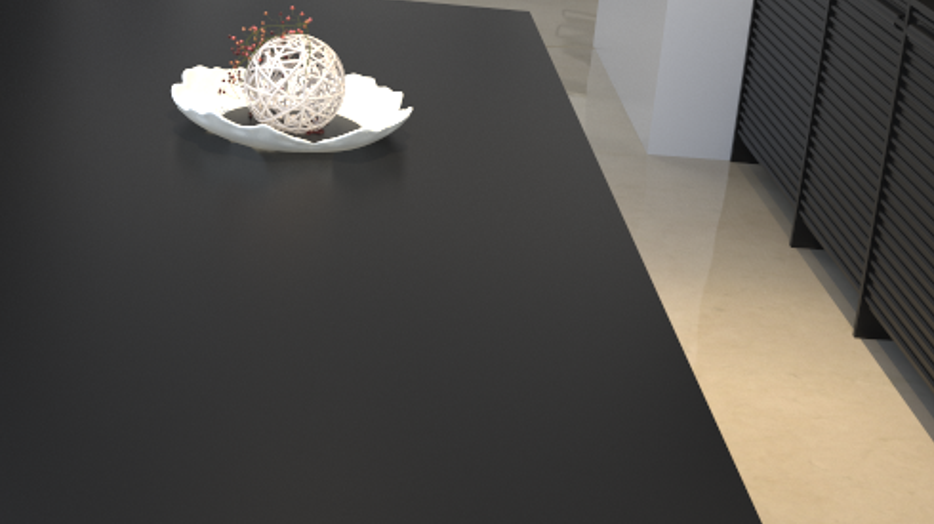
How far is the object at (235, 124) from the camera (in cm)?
238.4
